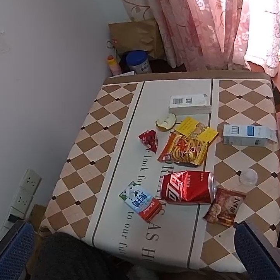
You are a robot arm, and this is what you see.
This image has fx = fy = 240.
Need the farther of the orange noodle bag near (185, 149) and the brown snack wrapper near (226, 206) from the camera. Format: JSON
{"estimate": "orange noodle bag"}
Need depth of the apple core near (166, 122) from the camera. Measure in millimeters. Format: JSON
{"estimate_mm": 642}
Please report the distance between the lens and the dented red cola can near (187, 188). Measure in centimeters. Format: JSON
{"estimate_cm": 47.6}
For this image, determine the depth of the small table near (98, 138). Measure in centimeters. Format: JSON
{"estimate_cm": 70.2}
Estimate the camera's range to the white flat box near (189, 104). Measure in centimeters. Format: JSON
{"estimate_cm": 61.6}
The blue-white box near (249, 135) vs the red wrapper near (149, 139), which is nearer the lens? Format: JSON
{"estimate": "blue-white box"}
